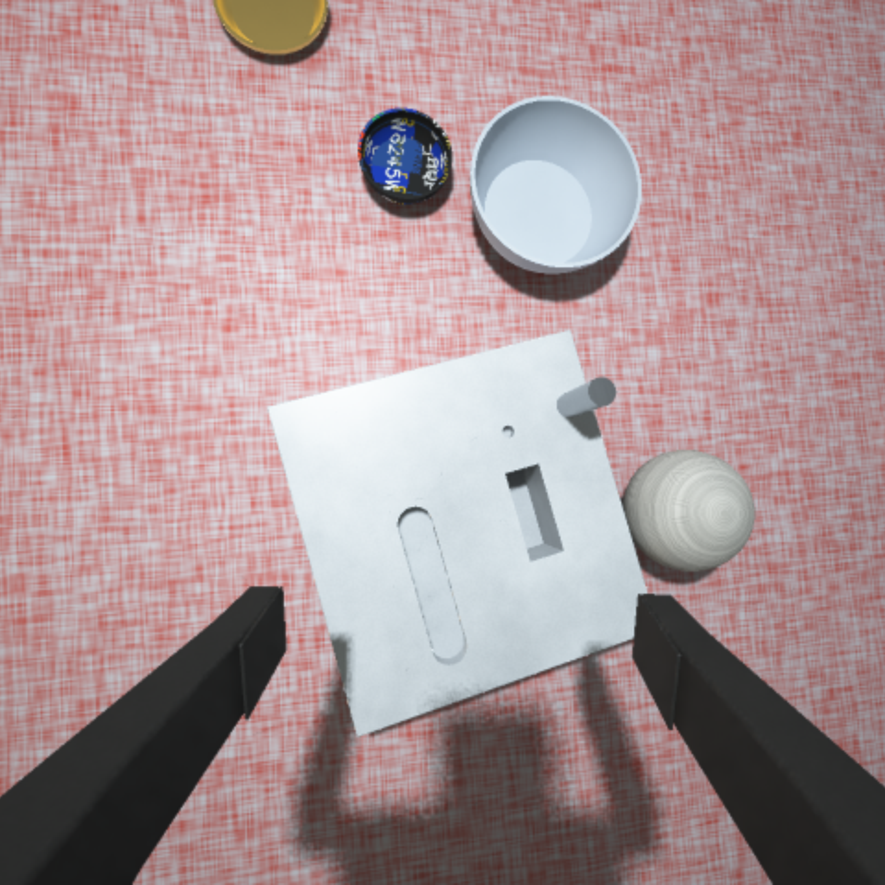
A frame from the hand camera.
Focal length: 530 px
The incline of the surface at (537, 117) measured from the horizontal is 76 deg.
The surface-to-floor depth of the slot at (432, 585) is 1 cm.
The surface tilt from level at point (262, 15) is 0 deg.
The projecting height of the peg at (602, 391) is 4 cm.
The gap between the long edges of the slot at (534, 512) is 2 cm.
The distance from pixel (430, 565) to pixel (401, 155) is 23 cm.
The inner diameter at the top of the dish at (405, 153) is 5 cm.
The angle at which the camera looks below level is 82 deg.
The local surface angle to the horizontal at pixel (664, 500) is 50 deg.
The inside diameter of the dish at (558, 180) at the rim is 9 cm.
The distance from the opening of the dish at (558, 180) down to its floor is 3 cm.
